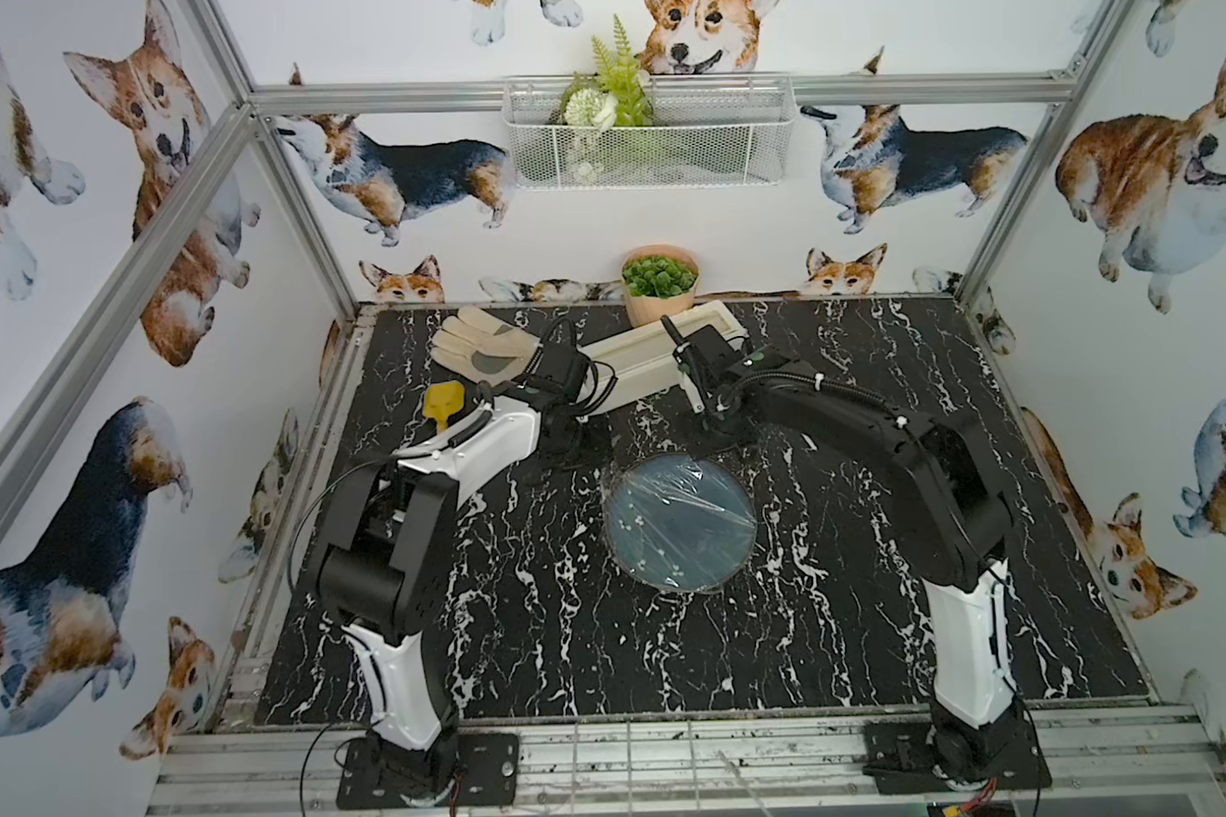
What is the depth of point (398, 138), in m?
1.012
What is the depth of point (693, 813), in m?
0.738
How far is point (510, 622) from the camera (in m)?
0.864
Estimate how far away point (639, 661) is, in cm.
83.5
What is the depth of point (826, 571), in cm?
90.5
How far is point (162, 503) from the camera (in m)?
0.764
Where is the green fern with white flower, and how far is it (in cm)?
(610, 92), 83.5 cm
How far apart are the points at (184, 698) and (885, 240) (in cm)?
125.6
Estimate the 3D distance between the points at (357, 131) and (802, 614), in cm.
95.8
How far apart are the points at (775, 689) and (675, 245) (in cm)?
74.4
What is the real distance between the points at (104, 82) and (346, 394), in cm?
56.7
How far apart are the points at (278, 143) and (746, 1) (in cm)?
71.9
